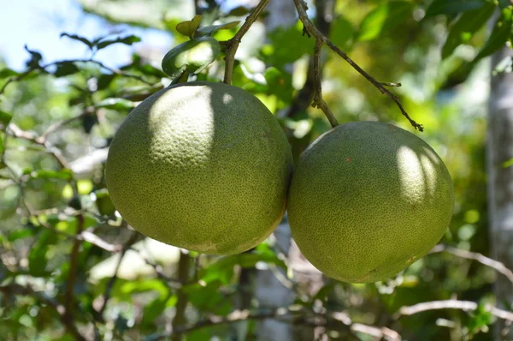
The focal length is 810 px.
the large green pomelo near (200, 169) z-depth	67.6 cm
the green leaf near (191, 56) range from camera	70.7 cm
measured depth of the spot at (297, 204)	72.1 cm
lens-to-spot at (183, 177) distance	67.5 cm
the spot at (209, 237) distance from lens	69.6 cm
the spot at (209, 173) observed depth	67.6 cm
